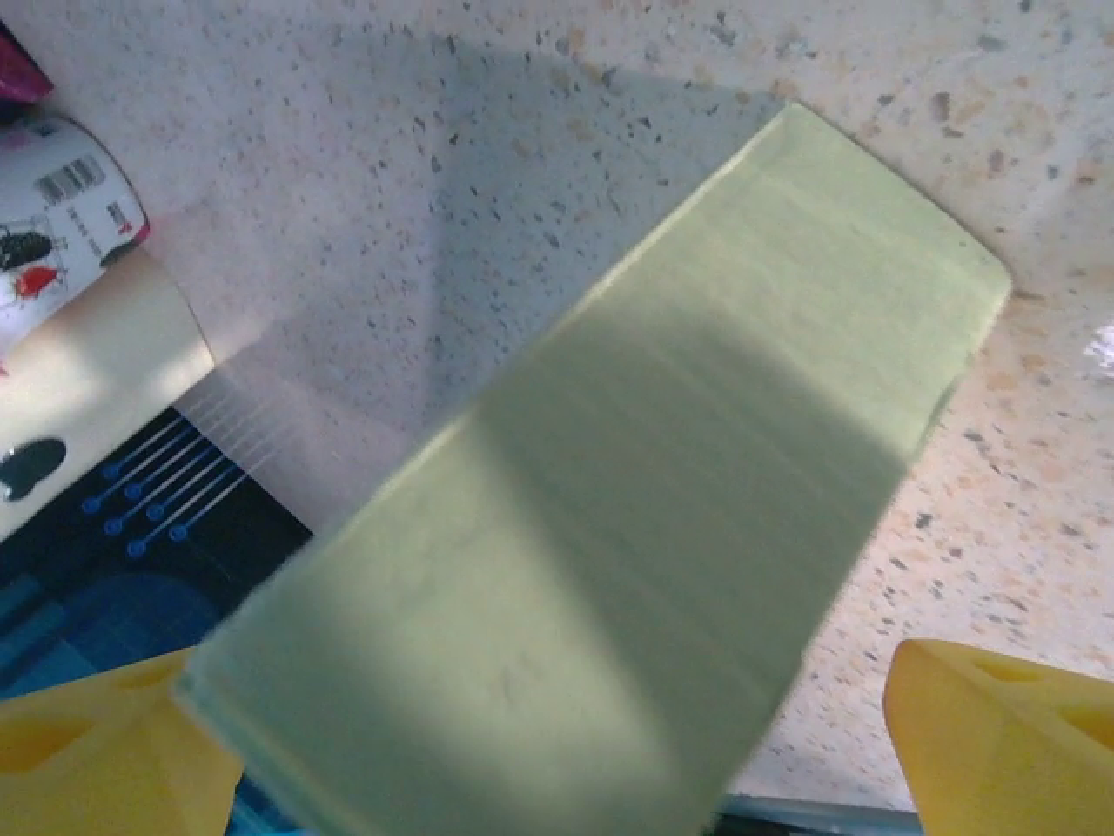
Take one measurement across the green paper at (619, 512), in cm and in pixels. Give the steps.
Actual size ≈ 4.1 cm
Edge pixels: (499, 380), (784, 693)
Size in the image = sqrt((784 - 499)^2 + (693 - 380)^2) = 423 px
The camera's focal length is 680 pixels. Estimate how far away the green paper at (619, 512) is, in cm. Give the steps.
Distance = focal length * actual size / size in the image = 680 * 4.1 / 423 = 6.6 cm
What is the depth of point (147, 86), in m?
0.23
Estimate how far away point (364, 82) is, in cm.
15.3
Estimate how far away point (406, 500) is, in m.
0.06
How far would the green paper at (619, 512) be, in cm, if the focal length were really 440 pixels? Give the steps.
Distance = focal length * actual size / size in the image = 440 * 4.1 / 423 = 4.3 cm
